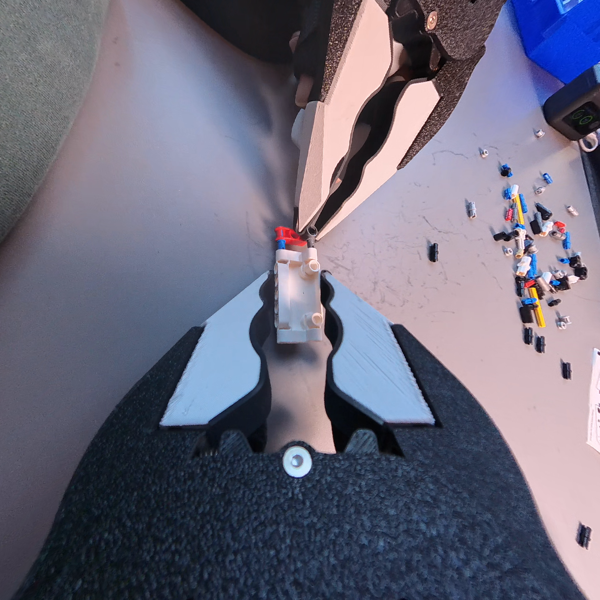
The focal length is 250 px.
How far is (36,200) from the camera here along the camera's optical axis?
0.120 meters

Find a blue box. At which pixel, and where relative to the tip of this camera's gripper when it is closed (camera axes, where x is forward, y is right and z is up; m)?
(558, 39), offset (0.218, 0.381, 0.370)

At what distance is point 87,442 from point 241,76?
23.9cm

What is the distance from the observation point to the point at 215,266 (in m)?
0.144

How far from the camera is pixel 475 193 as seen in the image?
260 mm

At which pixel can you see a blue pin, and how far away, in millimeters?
(280, 244), 155 millimeters

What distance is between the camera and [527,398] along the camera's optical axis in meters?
0.217

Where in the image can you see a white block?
(298,298)

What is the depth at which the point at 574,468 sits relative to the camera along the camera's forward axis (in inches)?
8.60

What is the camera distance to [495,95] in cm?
32.8

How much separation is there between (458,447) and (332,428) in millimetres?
99

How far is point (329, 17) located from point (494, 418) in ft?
0.884

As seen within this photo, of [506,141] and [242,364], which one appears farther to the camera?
[506,141]

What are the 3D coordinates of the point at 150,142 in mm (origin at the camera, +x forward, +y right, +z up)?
(147, -87, 91)

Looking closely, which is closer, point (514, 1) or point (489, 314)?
point (489, 314)

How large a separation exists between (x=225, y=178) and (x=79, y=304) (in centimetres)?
10.5

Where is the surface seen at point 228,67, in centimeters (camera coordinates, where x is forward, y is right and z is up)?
(17.9, -5.1, 16.5)

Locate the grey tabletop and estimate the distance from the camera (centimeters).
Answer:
(162, 194), 14.2 centimeters

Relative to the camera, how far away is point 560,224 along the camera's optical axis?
30.5cm

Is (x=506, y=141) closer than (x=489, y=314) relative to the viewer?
No

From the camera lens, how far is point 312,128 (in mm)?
125
